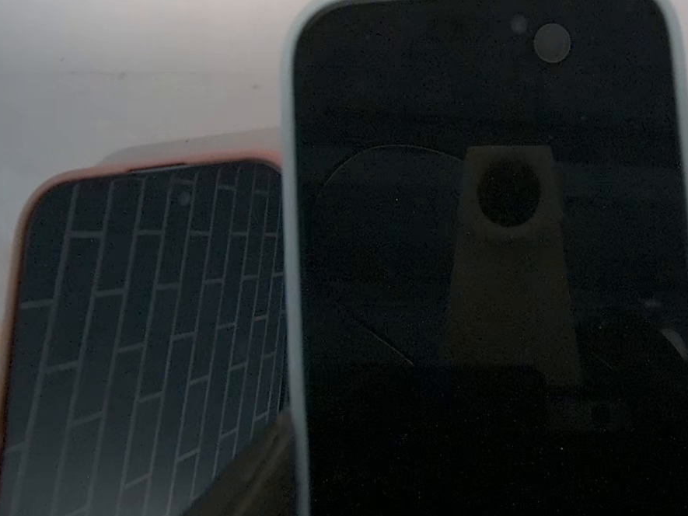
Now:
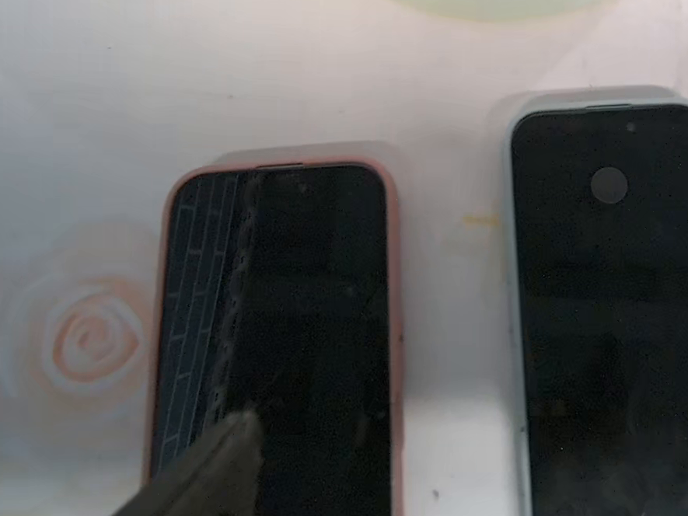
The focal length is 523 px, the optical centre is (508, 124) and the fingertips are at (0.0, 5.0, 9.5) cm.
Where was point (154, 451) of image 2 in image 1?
out of view
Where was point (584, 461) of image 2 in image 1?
out of view
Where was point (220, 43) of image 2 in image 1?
[110, 6]
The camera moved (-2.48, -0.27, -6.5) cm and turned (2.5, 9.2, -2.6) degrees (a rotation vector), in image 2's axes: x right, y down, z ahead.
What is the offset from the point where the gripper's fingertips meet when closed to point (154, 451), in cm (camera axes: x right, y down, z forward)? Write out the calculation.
Same point in image 1: out of view, so can't triangulate
Estimated depth ≈ 15.5 cm
Right of the camera ≈ -10.5 cm
Down from the camera ≈ 9.0 cm
From the fingertips = (right, down, depth) - fingertips = (-10.5, 9.0, 15.5) - (0.0, 5.0, 9.5) = (-10.5, 4.0, 6.0) cm
Is that point where the fingertips would close? no
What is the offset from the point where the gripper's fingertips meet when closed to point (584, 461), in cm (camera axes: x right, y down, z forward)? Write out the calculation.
Same point in image 1: out of view, so can't triangulate
Estimated depth ≈ 15.5 cm
Right of the camera ≈ 2.3 cm
Down from the camera ≈ 9.3 cm
From the fingertips = (right, down, depth) - fingertips = (2.3, 9.3, 15.5) - (0.0, 5.0, 9.5) = (2.3, 4.3, 6.0) cm
Is that point where the fingertips would close? no
